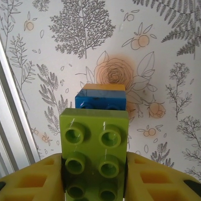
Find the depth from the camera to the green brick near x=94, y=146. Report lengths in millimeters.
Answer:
79 mm
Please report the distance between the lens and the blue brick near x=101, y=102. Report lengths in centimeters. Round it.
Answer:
10 cm
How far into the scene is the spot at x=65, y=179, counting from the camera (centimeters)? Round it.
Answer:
8 cm
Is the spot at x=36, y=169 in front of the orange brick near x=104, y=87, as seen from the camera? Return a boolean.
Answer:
true
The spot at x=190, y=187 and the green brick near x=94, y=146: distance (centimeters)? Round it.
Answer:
4 cm
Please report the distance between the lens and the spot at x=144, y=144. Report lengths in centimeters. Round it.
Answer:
19 cm
